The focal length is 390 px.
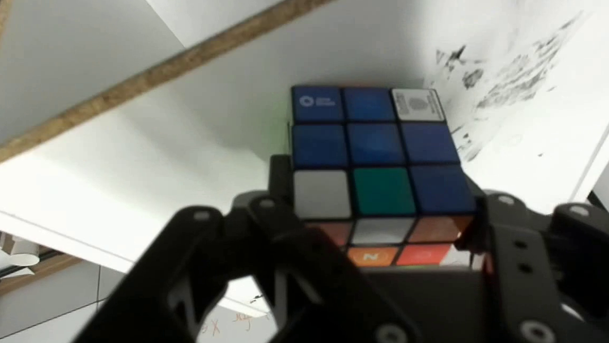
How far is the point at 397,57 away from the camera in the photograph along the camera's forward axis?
15.1 centimetres

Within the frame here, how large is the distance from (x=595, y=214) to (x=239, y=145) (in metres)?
0.127

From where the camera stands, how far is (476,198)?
131 mm

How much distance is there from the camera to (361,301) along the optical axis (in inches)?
2.91

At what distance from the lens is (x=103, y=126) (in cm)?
14.3

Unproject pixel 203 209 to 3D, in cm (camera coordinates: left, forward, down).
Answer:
(3.0, 11.4, 1.1)

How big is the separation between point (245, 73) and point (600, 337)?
123mm

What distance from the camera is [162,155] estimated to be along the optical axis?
16.2 centimetres

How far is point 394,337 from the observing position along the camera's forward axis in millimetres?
68

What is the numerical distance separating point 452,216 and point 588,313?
43 mm

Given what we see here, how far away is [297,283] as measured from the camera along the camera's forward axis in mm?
91

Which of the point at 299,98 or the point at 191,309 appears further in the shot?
the point at 299,98

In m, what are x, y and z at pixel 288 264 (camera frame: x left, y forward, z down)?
(0.004, 0.094, 0.022)

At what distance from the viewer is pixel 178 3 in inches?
15.77

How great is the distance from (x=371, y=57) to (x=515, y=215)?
74 millimetres

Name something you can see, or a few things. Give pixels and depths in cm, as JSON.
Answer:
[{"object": "rubix cube", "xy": [375, 148], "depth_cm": 14.1}]

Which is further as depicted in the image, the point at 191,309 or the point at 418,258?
the point at 418,258
